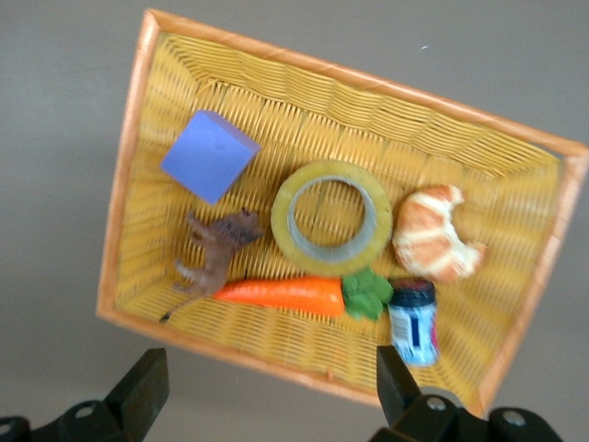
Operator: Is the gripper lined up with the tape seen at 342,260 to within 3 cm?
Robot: No.
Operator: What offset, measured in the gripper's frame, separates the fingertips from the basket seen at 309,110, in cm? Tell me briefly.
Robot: Roughly 2.6 cm right, 14.8 cm up and 20.8 cm forward.
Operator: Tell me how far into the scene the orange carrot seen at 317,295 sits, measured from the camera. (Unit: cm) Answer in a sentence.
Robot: That's 36.1 cm.
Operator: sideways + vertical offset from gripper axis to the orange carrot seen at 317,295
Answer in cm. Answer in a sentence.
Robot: The alignment correction needed for the orange carrot seen at 317,295 in the gripper frame is 3.4 cm right and 3.6 cm down.
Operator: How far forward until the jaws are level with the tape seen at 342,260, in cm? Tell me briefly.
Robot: Around 18.2 cm to go.
